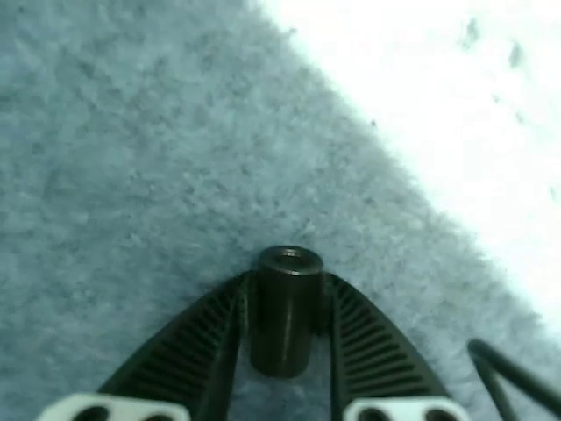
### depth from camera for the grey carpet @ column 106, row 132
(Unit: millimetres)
100 millimetres

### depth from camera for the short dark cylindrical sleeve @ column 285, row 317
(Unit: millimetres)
103 millimetres

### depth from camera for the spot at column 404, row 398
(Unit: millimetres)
77 millimetres

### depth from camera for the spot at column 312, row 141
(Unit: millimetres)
100 millimetres

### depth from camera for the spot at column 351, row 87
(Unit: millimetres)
96 millimetres

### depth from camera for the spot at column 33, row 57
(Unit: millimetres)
95 millimetres

